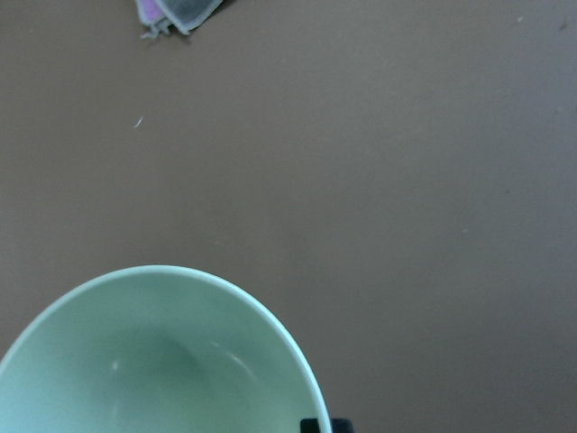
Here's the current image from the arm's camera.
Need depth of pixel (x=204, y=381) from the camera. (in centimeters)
20.1 cm

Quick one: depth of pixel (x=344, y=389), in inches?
9.2 in

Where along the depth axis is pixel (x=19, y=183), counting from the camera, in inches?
13.6 in

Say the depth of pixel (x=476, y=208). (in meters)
0.242 m

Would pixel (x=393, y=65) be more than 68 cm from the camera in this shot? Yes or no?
no

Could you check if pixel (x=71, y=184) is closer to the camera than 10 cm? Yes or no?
no

